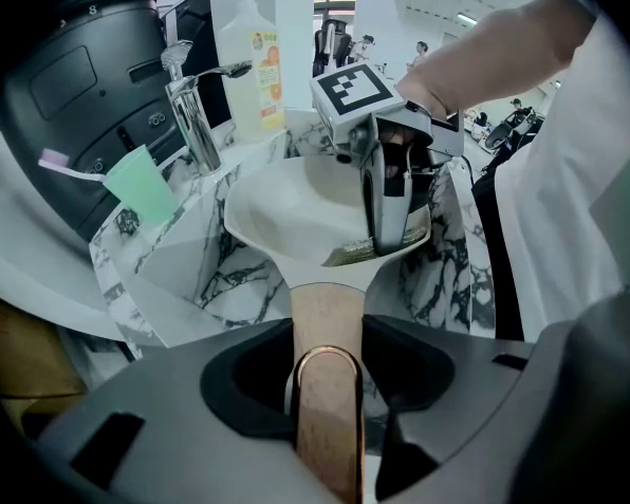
Find the pan handle. Give the pixel, then the depth in centimeters.
Answer: [322, 311], 10.1 centimeters
Find the depth of point [207, 301]. In centimeters, please. Digits only.
Answer: 25.9
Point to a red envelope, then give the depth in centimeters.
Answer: Not in the image
does the camera sit more than 49 centimeters from point [215, 192]
Answer: No
